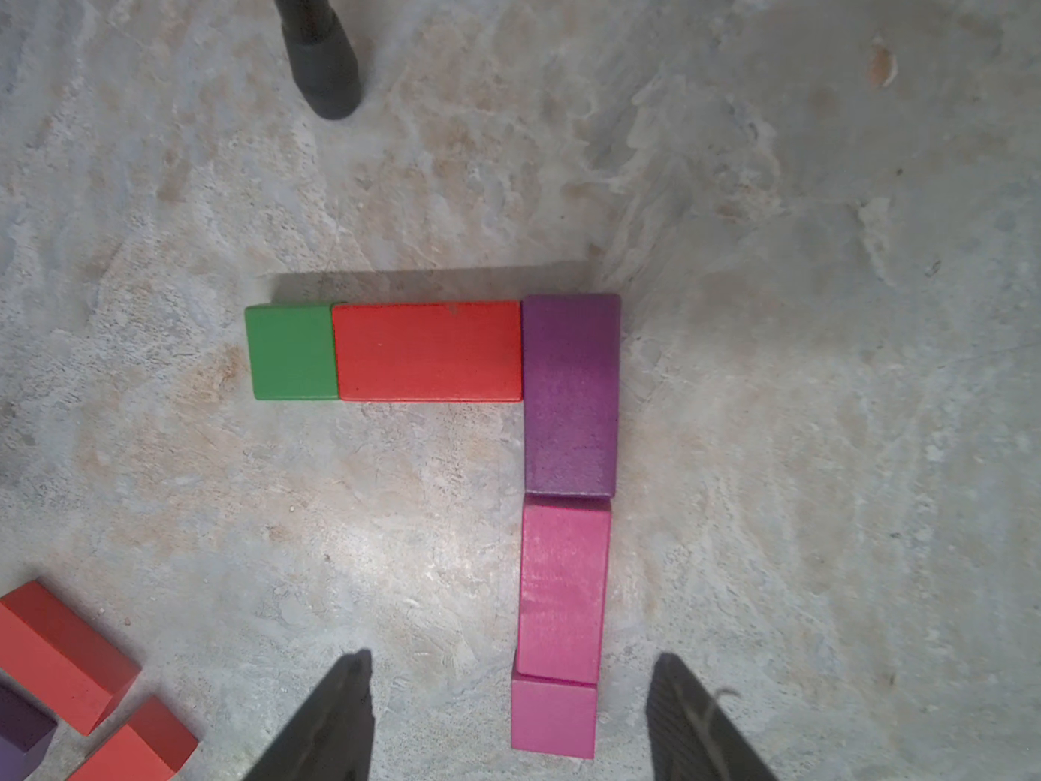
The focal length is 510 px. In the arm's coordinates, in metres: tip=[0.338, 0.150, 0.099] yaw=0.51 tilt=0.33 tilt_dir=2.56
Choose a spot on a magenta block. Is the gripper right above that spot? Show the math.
Magenta block: at (564, 524)
Going straight down, the gripper lands at: (546, 506)
Offset right in the image: about 0.006 m
Offset up in the image: about -0.006 m
Image right, in the arm's axes = (cos(yaw), sin(yaw)) = (cos(0.51), sin(0.51)) = (0.873, 0.488)
Image up, in the arm's axes = (-sin(yaw), cos(yaw)) = (-0.488, 0.873)
Move = offset right * image right + offset up * image up = 0.006 * (0.873, 0.488) + (-0.006) * (-0.488, 0.873) = (0.008, -0.002) m
Goal = tip + move = (0.338, 0.150) + (0.008, -0.002) = (0.346, 0.148) m
Distance to move = sqrt(0.008^2 + (-0.002)^2) = 0.008 m
Lined up (within 0.02 m)? 0.008 < 0.02, so yes
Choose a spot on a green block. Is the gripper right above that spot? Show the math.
Green block: at (289, 333)
Going straight down, the gripper lands at: (546, 506)
Offset right in the image: about -0.085 m
Offset up in the image: about 0.052 m
Image right, in the arm's axes = (cos(yaw), sin(yaw)) = (cos(0.51), sin(0.51)) = (0.873, 0.488)
Image up, in the arm's axes = (-sin(yaw), cos(yaw)) = (-0.488, 0.873)
Move = offset right * image right + offset up * image up = -0.085 * (0.873, 0.488) + 0.052 * (-0.488, 0.873) = (-0.100, 0.004) m
Goal = tip + move = (0.338, 0.150) + (-0.100, 0.004) = (0.238, 0.154) m
Distance to move = sqrt((-0.100)^2 + 0.004^2) = 0.100 m
Lined up (within 0.02 m)? 0.100 >= 0.02, so no
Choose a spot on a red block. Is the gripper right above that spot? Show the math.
Red block: at (414, 352)
Going straight down, the gripper lands at: (546, 506)
Offset right in the image: about -0.043 m
Offset up in the image: about 0.047 m
Image right, in the arm's axes = (cos(yaw), sin(yaw)) = (cos(0.51), sin(0.51)) = (0.873, 0.488)
Image up, in the arm's axes = (-sin(yaw), cos(yaw)) = (-0.488, 0.873)
Move = offset right * image right + offset up * image up = -0.043 * (0.873, 0.488) + 0.047 * (-0.488, 0.873) = (-0.060, 0.020) m
Goal = tip + move = (0.338, 0.150) + (-0.060, 0.020) = (0.278, 0.170) m
Distance to move = sqrt((-0.060)^2 + 0.020^2) = 0.063 m
Lined up (within 0.02 m)? 0.063 >= 0.02, so no
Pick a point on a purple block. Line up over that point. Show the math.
Purple block: at (569, 324)
Going straight down, the gripper lands at: (546, 506)
Offset right in the image: about 0.006 m
Offset up in the image: about 0.056 m
Image right, in the arm's axes = (cos(yaw), sin(yaw)) = (cos(0.51), sin(0.51)) = (0.873, 0.488)
Image up, in the arm's axes = (-sin(yaw), cos(yaw)) = (-0.488, 0.873)
Move = offset right * image right + offset up * image up = 0.006 * (0.873, 0.488) + 0.056 * (-0.488, 0.873) = (-0.022, 0.052) m
Goal = tip + move = (0.338, 0.150) + (-0.022, 0.052) = (0.316, 0.202) m
Distance to move = sqrt((-0.022)^2 + 0.052^2) = 0.056 m
Lined up before moving (within 0.02 m)? 0.056 >= 0.02, so no
